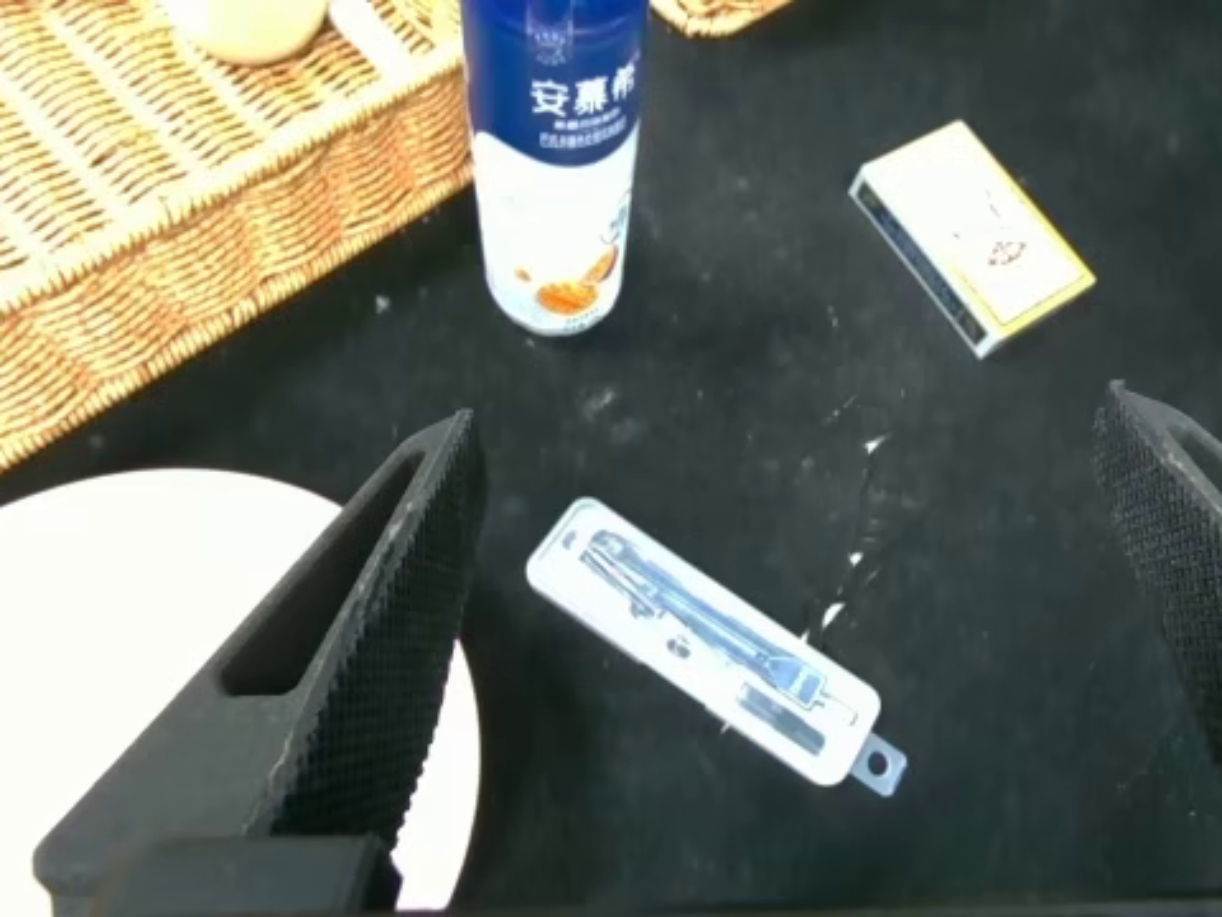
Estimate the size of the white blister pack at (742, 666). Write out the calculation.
True size ≈ 14.5 cm
Edge pixels: (549, 535), (903, 776)
Size in pixels = √((903 − 549)² + (776 − 535)²) = 428 px
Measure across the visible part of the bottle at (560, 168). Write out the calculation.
True size ≈ 4.5 cm
Edge pixels: (474, 168), (632, 168)
Size in pixels = 632 − 474 = 158 px
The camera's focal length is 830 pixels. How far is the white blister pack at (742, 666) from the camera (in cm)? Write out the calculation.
Distance = focal length × true size / size in pixels = 830 × 14.5 / 428 = 28.1 cm
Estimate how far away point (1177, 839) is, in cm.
29.0
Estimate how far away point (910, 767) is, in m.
0.28
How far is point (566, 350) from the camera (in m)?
0.32
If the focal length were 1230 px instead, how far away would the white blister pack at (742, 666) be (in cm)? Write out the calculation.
Distance = focal length × true size / size in pixels = 1230 × 14.5 / 428 = 41.7 cm
